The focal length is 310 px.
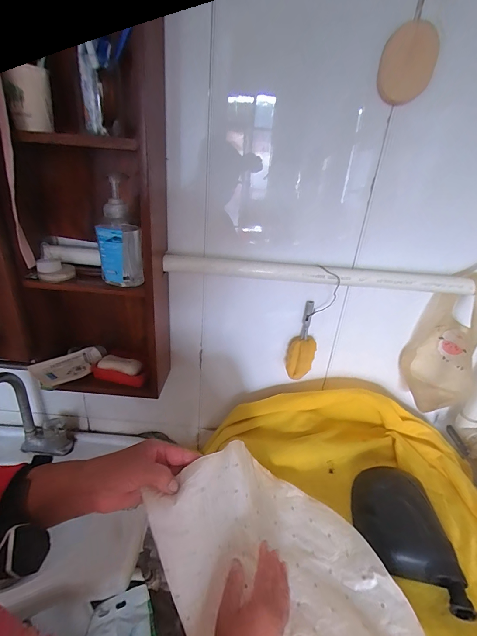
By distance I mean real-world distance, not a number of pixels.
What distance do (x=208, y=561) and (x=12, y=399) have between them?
723mm

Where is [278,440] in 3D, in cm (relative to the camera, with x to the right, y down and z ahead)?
(8.6, 26.5, 67.2)

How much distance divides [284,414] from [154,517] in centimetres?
41.4

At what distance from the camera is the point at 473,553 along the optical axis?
0.510 meters

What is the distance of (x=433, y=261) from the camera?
0.640 meters

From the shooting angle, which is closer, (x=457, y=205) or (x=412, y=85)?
(x=412, y=85)

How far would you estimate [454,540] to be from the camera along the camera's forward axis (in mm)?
518

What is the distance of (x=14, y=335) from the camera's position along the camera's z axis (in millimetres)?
604

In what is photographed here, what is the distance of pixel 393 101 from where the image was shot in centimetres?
50.3

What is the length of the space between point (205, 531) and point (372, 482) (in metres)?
0.349

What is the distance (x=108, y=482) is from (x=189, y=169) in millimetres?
694

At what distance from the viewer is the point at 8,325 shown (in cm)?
59.3

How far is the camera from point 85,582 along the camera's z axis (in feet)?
1.849

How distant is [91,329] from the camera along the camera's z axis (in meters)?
0.697

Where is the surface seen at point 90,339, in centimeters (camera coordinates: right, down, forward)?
(-33.8, 4.8, 71.3)

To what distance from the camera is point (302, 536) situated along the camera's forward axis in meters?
0.514

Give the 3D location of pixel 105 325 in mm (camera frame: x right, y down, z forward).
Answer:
(-295, 17, 692)

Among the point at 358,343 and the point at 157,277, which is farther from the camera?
the point at 358,343

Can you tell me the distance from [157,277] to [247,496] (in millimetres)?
415

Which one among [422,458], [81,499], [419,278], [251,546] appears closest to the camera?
[81,499]

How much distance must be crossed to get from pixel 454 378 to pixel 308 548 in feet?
1.623

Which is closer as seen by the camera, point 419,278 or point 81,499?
point 81,499

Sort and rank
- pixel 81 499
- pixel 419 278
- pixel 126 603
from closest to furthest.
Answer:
pixel 81 499
pixel 419 278
pixel 126 603
